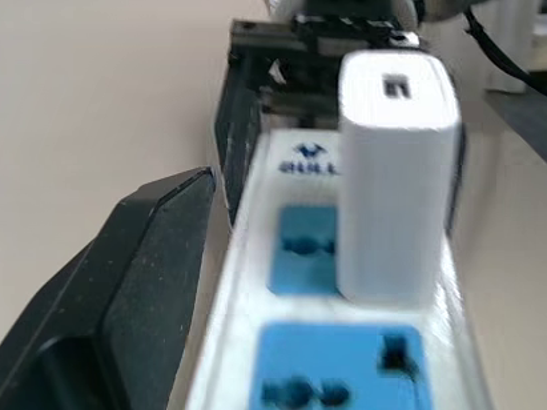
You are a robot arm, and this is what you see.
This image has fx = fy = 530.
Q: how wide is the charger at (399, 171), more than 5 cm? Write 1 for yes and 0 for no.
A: 0
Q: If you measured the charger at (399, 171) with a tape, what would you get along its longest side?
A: 6 cm.
